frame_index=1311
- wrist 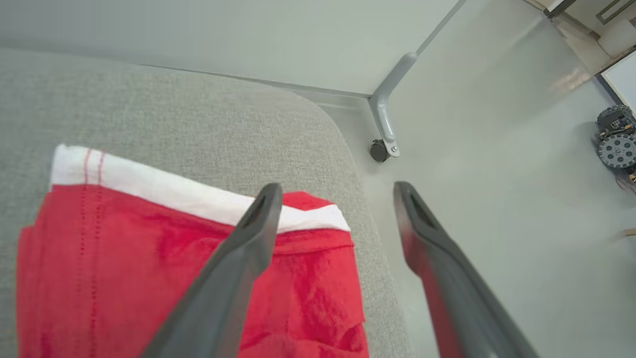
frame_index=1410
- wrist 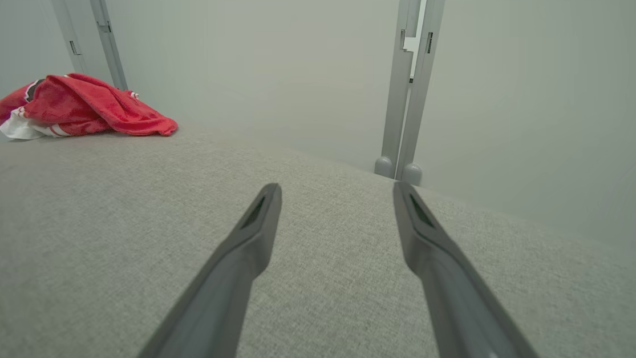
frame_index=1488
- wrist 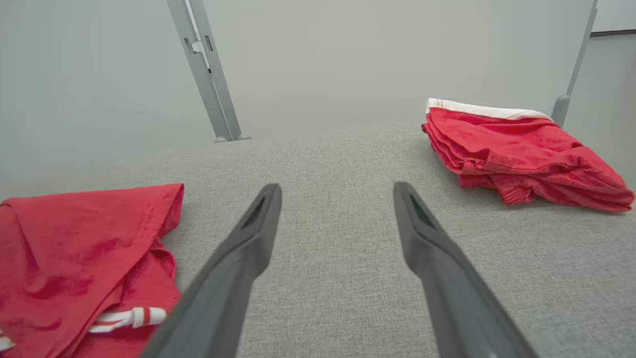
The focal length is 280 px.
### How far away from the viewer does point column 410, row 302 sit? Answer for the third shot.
0.20 meters

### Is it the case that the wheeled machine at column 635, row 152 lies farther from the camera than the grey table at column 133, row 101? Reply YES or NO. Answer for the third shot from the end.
YES

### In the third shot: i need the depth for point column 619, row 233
0.22 meters

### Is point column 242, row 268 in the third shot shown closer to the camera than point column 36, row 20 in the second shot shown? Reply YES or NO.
YES

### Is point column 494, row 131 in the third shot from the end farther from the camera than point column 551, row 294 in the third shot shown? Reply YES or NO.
YES

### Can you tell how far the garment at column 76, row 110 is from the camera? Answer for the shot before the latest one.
0.37 meters

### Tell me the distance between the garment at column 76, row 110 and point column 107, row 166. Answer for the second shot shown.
0.14 meters

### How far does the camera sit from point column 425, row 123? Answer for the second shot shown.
0.56 meters

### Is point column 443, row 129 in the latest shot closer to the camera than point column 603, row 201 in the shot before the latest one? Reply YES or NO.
YES

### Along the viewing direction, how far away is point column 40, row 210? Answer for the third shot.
0.22 meters

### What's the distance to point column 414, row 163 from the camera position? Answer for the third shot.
0.33 meters

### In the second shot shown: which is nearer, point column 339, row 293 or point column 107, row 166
Point column 339, row 293

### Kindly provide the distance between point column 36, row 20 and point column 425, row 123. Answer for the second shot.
1.01 meters

